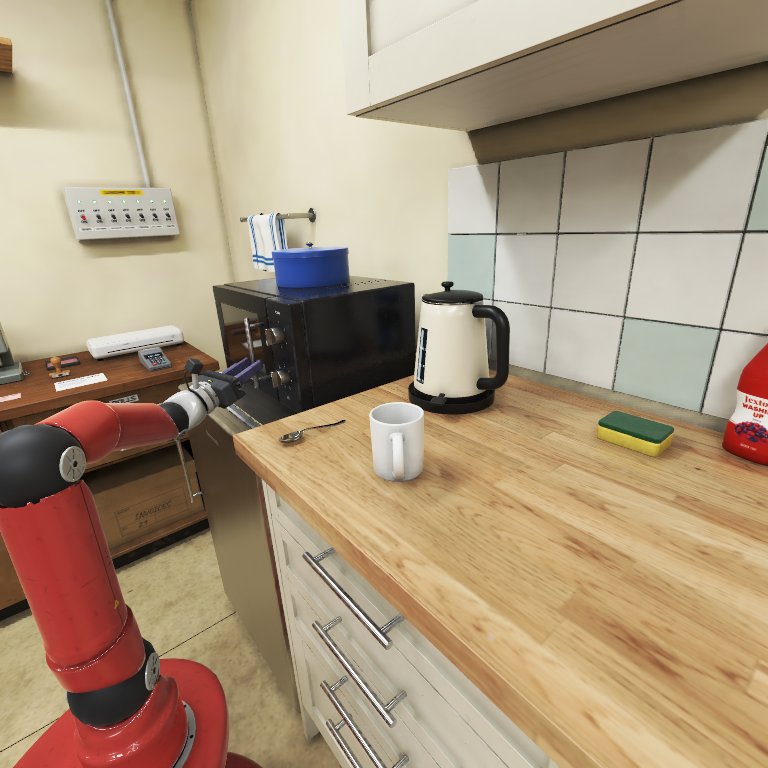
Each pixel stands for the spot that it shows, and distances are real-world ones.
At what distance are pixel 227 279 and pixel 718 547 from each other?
2268mm

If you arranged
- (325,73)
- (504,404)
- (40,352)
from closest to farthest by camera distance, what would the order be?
(504,404), (325,73), (40,352)

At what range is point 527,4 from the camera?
49.1 cm

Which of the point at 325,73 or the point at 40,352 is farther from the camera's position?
the point at 40,352

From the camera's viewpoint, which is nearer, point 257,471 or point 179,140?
point 257,471

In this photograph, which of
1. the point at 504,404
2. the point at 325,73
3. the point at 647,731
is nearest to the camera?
the point at 647,731

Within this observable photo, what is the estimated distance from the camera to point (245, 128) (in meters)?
1.763

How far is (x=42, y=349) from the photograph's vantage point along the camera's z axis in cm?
183.8

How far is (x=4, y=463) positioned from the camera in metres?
0.466

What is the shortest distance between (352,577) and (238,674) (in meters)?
0.959

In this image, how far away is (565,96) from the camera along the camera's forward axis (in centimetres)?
71.4

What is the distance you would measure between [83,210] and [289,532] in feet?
5.648

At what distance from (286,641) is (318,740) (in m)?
0.323

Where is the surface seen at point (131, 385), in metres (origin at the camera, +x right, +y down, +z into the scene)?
(-0.899, 0.005, 1.523)

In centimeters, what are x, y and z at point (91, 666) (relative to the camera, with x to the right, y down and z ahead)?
(-38.6, 37.2, 56.4)

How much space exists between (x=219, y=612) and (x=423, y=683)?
1230 mm

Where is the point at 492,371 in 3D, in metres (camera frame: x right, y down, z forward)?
(0.268, -0.031, 1.057)

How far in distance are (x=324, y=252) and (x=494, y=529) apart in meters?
0.773

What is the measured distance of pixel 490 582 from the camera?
44.8 cm

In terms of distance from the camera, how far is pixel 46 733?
0.749m

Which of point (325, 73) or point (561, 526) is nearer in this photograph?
point (561, 526)

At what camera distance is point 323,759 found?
3.557 ft

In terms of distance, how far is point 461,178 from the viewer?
100.4cm
